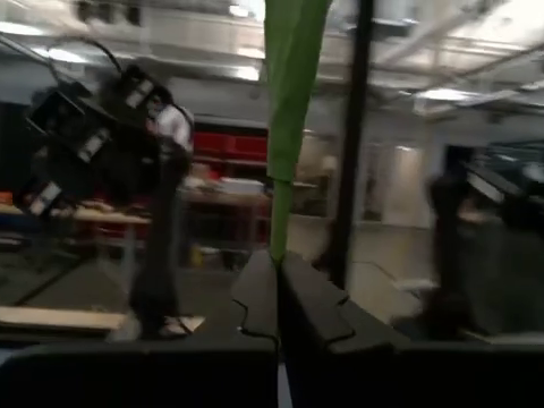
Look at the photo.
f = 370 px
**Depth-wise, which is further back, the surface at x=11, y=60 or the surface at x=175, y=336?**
the surface at x=11, y=60

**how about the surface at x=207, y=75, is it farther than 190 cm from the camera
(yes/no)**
yes

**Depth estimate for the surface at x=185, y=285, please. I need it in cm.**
334 cm

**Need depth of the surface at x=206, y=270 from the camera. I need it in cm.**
353 cm

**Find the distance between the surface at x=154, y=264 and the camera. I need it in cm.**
70 cm

